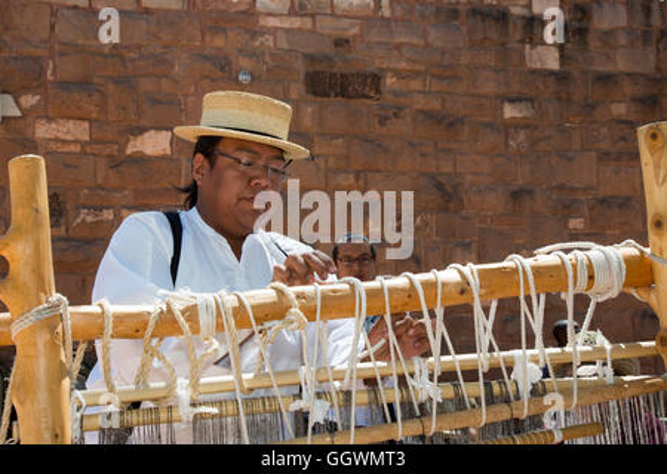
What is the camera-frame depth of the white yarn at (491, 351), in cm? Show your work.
Opposite edges: (456, 264), (485, 424)
Actual size across the line of sight: about 29.5 cm
Size in pixels = sqrt((485 - 456)^2 + (424 - 264)^2) = 163 px
Focal length: about 1870 px
Distance = focal length * actual size / size in pixels = 1870 * 29.5 / 163 = 338.4 cm
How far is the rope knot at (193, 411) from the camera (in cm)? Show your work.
Opposite edges: (184, 378), (184, 423)
Actual size across the line of sight: about 7.8 cm
Size in pixels = 423 - 378 = 45 px
Distance = focal length * actual size / size in pixels = 1870 * 7.8 / 45 = 324.1 cm
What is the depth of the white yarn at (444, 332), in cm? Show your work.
Opposite edges: (432, 270), (460, 407)
Actual size across the line of sight: about 25.2 cm
Size in pixels = sqrt((460 - 432)^2 + (407 - 270)^2) = 140 px
Distance = focal length * actual size / size in pixels = 1870 * 25.2 / 140 = 336.6 cm
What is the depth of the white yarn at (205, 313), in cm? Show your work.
Opposite edges: (204, 293), (209, 337)
Actual size across the line of sight: about 7.8 cm
Size in pixels = sqrt((209 - 204)^2 + (337 - 293)^2) = 44 px
Distance = focal length * actual size / size in pixels = 1870 * 7.8 / 44 = 331.5 cm
